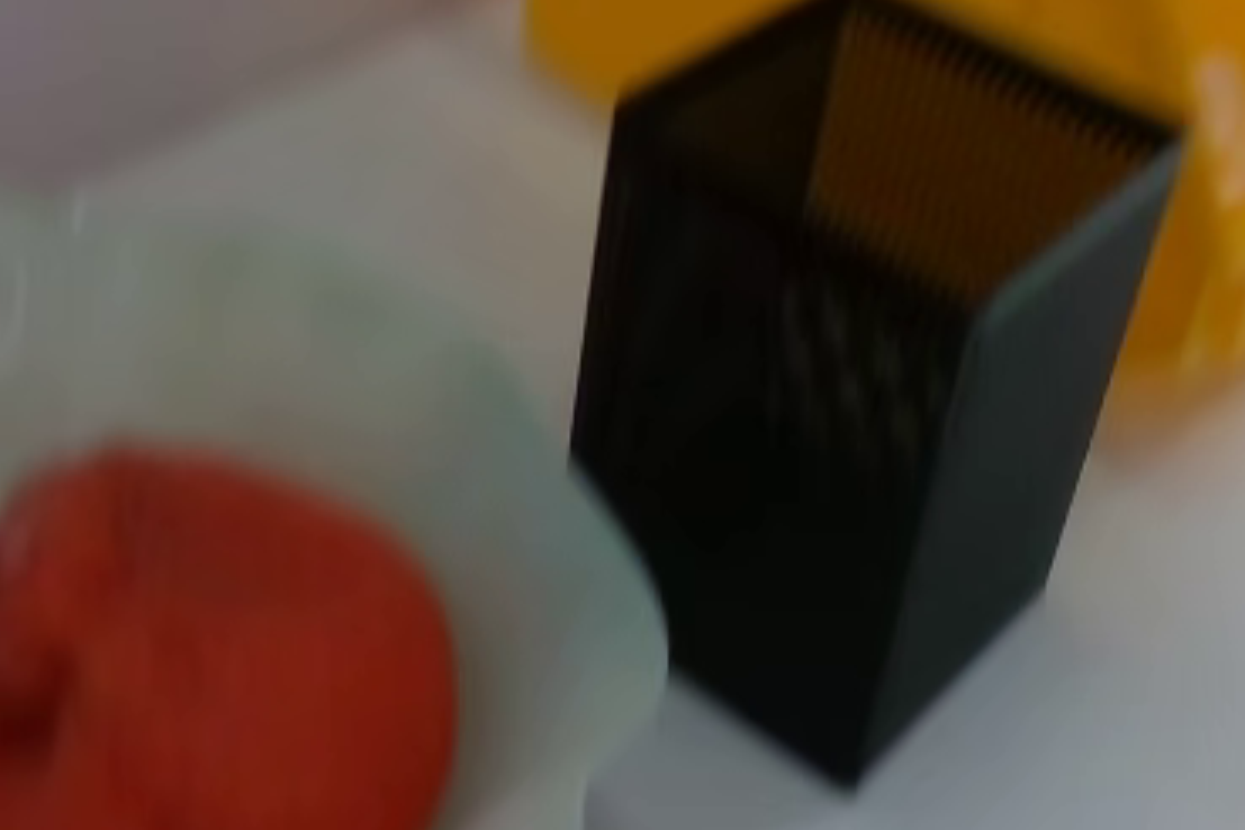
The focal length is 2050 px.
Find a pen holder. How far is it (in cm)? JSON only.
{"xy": [838, 332], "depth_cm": 31.8}
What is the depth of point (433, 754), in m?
0.314
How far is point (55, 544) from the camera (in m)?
0.298
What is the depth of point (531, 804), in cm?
29.5
